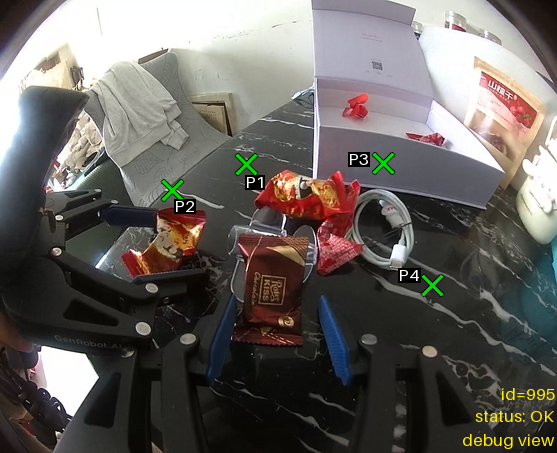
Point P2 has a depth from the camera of 212 mm.
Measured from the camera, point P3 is 164 mm away.
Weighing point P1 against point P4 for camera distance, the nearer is point P4.
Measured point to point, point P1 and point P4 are 214 mm apart.
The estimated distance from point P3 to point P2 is 215 mm.
